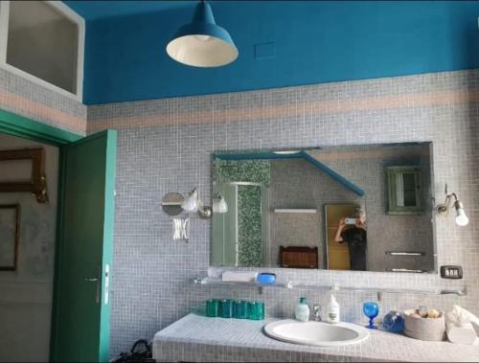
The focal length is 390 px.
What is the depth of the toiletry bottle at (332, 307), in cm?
207.4
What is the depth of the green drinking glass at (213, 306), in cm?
225.6
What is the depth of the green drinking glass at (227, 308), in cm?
223.7
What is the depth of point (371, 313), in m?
2.059
